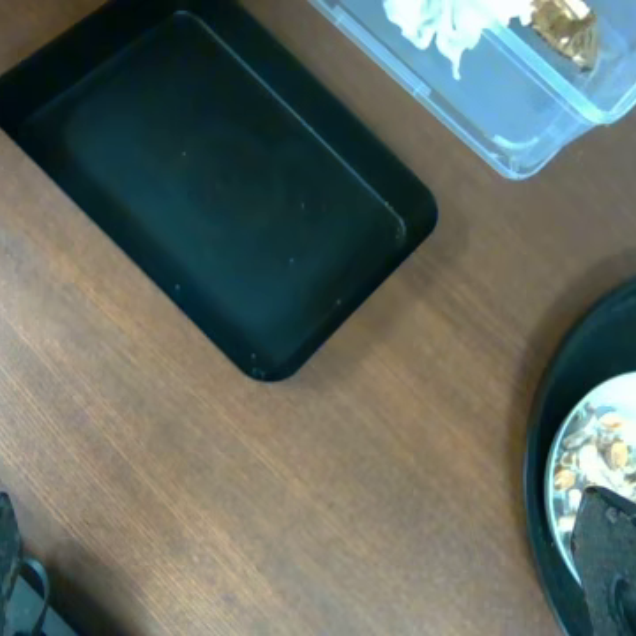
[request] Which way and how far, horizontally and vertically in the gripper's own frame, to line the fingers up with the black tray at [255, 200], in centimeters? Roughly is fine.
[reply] Left 4 centimeters; down 4 centimeters
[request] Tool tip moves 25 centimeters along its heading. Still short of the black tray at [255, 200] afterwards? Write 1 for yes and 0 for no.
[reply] 1
